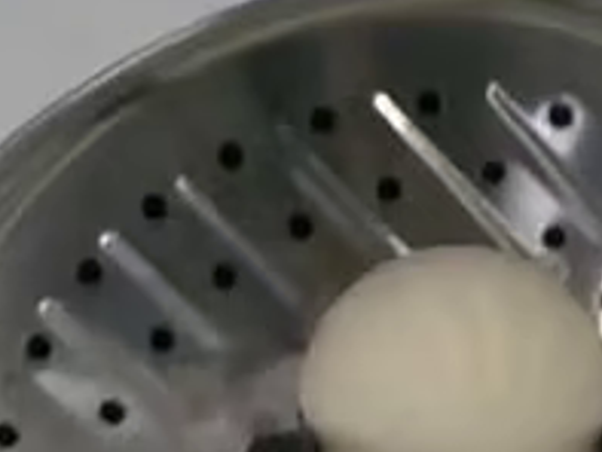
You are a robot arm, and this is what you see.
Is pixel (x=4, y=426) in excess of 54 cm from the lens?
Nope
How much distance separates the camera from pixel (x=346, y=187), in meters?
Around 0.262 m
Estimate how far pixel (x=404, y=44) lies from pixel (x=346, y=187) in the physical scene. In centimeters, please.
Around 4.0 cm
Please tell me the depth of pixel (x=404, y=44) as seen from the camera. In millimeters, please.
Around 255 mm
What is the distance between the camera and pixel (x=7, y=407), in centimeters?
Around 26.9 cm
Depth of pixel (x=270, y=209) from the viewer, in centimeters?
Around 26.1 cm
